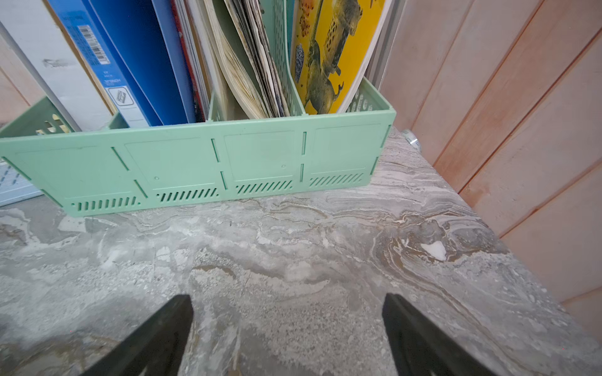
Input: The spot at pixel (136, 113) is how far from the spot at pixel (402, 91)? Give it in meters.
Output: The distance separating the spot at pixel (402, 91) and the spot at pixel (136, 113) is roughly 0.397 meters.
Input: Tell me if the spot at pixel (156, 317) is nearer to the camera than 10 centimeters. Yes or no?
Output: yes
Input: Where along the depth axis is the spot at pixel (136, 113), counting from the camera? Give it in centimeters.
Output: The camera sees the spot at pixel (136, 113) at a depth of 17.5 centimeters.
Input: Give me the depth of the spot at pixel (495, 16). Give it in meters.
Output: Relative to the camera, the spot at pixel (495, 16) sits at a depth of 0.233 meters.
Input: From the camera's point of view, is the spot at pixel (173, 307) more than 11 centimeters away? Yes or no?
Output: no
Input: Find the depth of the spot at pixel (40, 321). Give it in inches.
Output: The camera is separated from the spot at pixel (40, 321) by 6.3 inches.
